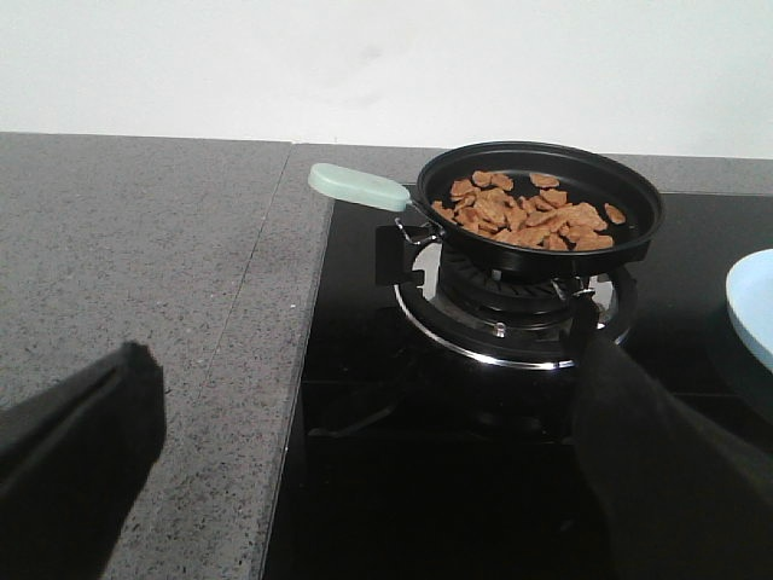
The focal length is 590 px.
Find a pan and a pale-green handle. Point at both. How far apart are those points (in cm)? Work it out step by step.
Pan: at (597, 180), depth ≈ 44.6 cm
Pale-green handle: at (336, 181), depth ≈ 34.4 cm
Offset in the image plane ≈ 18.7 cm
Depth offset = 44.6 − 34.4 = 10.2 cm
Total distance = √(offset in the image plane² + depth offset²) = √(18.7² + 10.2²) = 21.3 cm
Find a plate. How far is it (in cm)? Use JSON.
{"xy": [750, 278], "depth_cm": 44.5}
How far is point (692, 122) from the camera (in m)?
0.660
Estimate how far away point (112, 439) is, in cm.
8.3
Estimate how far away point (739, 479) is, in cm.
6.8
